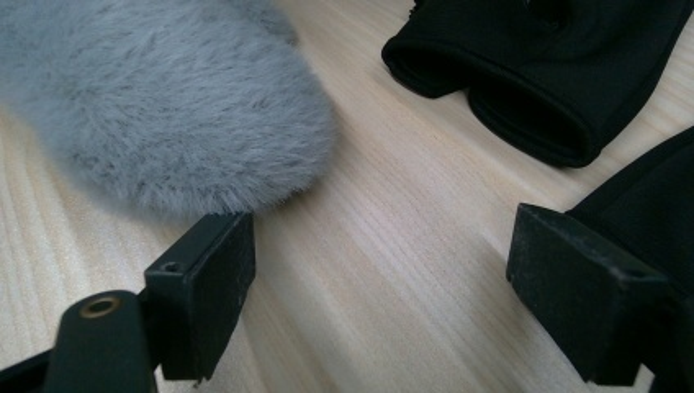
Need the closer of point (653, 146) and point (313, 334) to the camera.
A: point (313, 334)
B: point (653, 146)
A
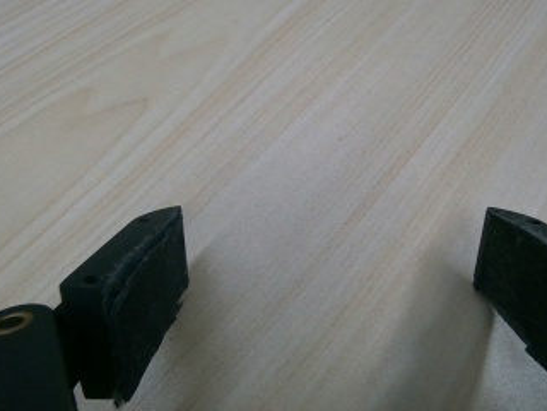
Need the closer of point (400, 72) and point (7, 305) to the camera.
A: point (7, 305)
B: point (400, 72)
A
